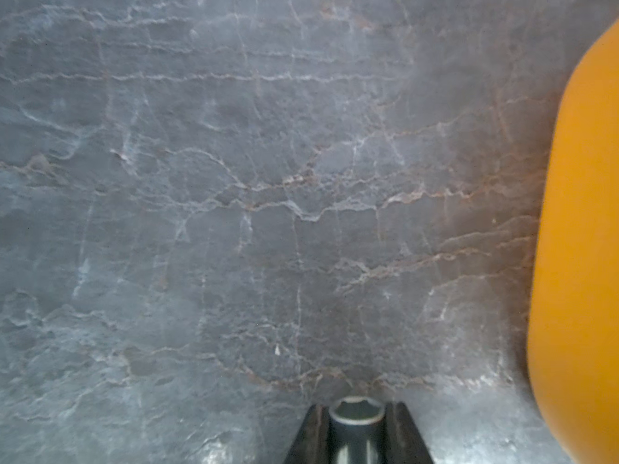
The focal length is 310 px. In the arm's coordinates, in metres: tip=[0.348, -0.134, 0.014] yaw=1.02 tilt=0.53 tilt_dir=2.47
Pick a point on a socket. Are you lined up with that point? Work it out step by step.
Socket: pixel (355, 440)
Going straight down, the gripper lands at: (355, 417)
Offset right in the picture ≈ -0.001 m
Offset up in the picture ≈ 0.003 m
Picture right, in the arm's axes = (cos(yaw), sin(yaw)) = (cos(1.02), sin(1.02)) = (0.523, 0.852)
Picture up, in the arm's axes = (-sin(yaw), cos(yaw)) = (-0.852, 0.523)
Move = offset right · picture right + offset up · picture up = -0.001 · (0.523, 0.852) + 0.003 · (-0.852, 0.523) = (-0.003, 0.001) m
New position = tip + move = (0.348, -0.134) + (-0.003, 0.001) = (0.345, -0.133) m
Distance to move = √((-0.003)² + 0.001²) = 0.003 m
Lined up (within 0.02 m)? 0.003 < 0.02, so yes
